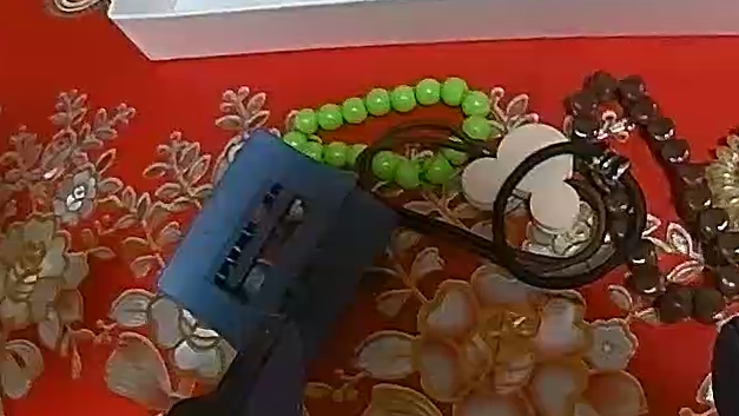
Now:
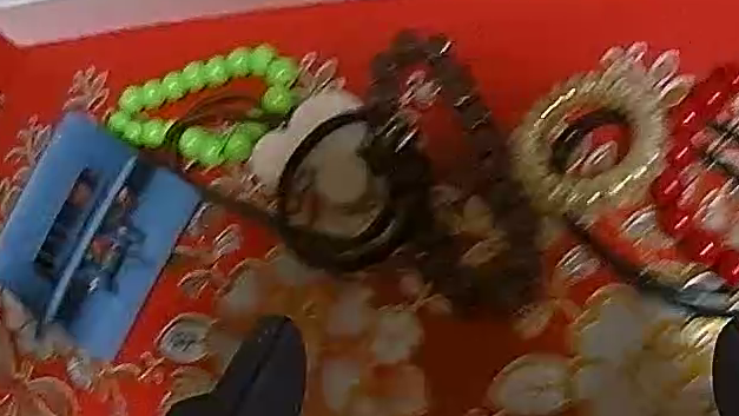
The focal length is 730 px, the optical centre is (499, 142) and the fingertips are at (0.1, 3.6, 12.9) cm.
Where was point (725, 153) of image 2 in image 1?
out of view
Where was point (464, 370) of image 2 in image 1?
[675, 375]
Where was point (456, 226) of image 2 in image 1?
[660, 248]
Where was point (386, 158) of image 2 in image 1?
[598, 186]
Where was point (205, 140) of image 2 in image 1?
[401, 164]
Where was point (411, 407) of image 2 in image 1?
[628, 410]
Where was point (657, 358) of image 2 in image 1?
out of view
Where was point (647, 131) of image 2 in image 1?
out of view
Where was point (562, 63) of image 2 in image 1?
[730, 107]
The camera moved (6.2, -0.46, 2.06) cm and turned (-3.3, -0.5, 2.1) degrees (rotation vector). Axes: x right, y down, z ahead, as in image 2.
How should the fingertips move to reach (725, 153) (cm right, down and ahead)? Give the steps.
Match in image 1: out of view, so can't triangulate
Depth by eye ~ 18.3 cm
Right of the camera ~ 5.9 cm
Down from the camera ~ 0.3 cm
From the fingertips = (right, down, depth) - fingertips = (5.9, 0.3, 18.3) - (0.1, 3.6, 12.9) = (5.8, -3.3, 5.4) cm
Would closing now pinch that exact spot? no
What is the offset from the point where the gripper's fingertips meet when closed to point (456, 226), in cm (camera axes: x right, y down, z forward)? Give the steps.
Match in image 1: (660, 248)
Lens distortion: small
Corrected for the turn = (660, 248) rotated by (3.3, 0.5, -2.1) degrees = (669, 200)
Shift in x = 669 - 456 = 213 px
Pixels from centre = 669 - 499 = 170 px
Depth = (focal length * move right - pixels from centre * move ahead) / shift = (730 * 6.2 - 170 * 2.06) / 213 = (4526 - 350.2) / 213 = 4175.8 / 213 = 19.6 cm
Right of the camera = (x - centre x) * depth / focal length = (456 - 499) * 19.6 / 730 = -1.2 cm
Down from the camera = (y - centre y) * depth / focal length = (226 - 142) * 19.6 / 730 = 2.3 cm
From the fingertips = (right, down, depth) - fingertips = (-1.2, 2.3, 19.6) - (0.1, 3.6, 12.9) = (-1.3, -1.3, 6.7) cm
Would closing now pinch that exact spot? no
